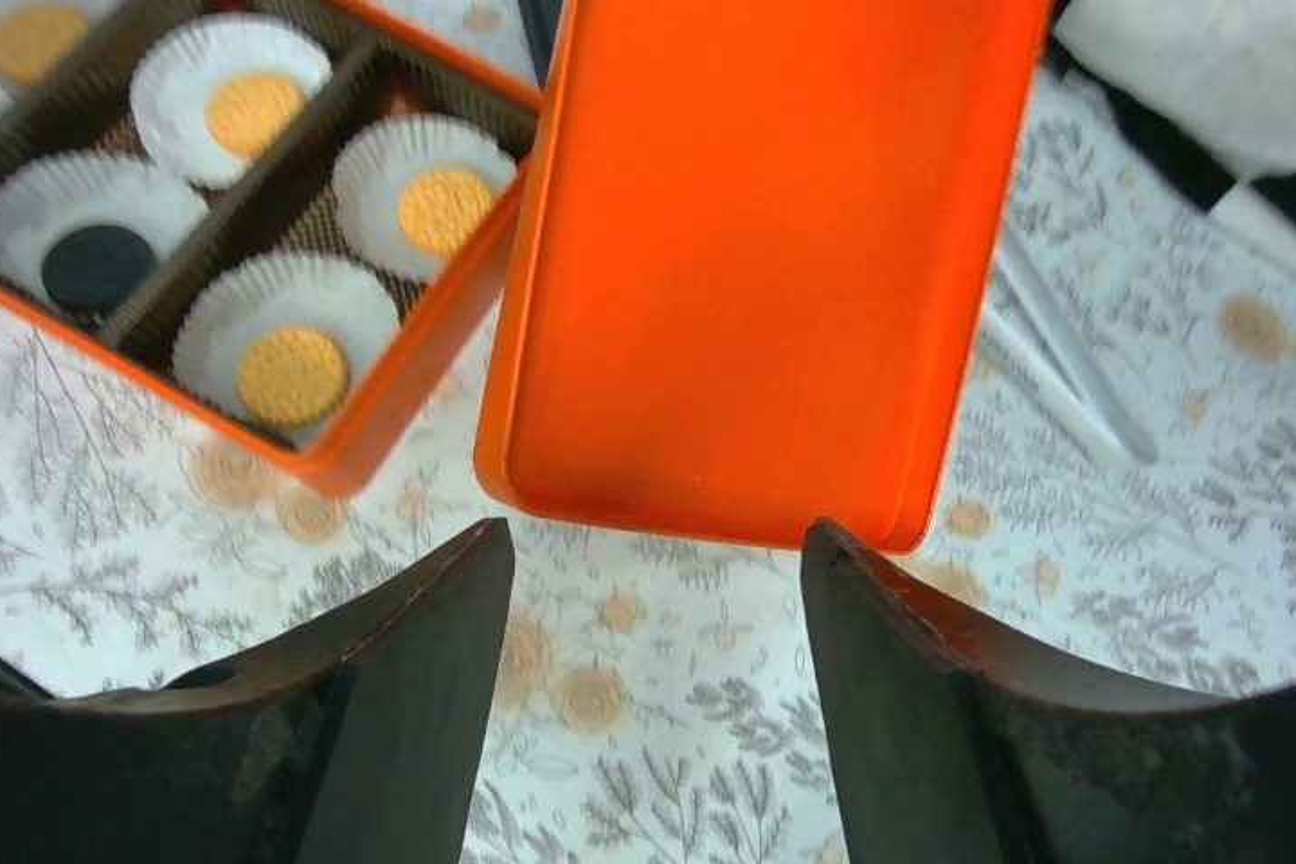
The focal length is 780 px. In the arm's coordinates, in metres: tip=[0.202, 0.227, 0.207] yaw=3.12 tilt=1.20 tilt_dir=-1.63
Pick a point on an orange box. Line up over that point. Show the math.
Orange box: pixel (85, 85)
Going straight down, the gripper lands at: (614, 629)
Error right in the picture ≈ -0.249 m
Error up in the picture ≈ 0.241 m
Picture right, in the arm's axes = (cos(yaw), sin(yaw)) = (cos(3.12), sin(3.12)) = (-1.000, 0.022)
Picture up, in the arm's axes = (-sin(yaw), cos(yaw)) = (-0.022, -1.000)
Move = error right × picture right + error up × picture up = -0.249 × (-1.000, 0.022) + 0.241 × (-0.022, -1.000) = (0.244, -0.246) m
Goal = tip + move = (0.202, 0.227) + (0.244, -0.246) = (0.446, -0.019) m
Length of the move = √(0.244² + (-0.246)²) = 0.346 m
Lined up to begin with (within 0.02 m)? 0.346 ≥ 0.02, so no
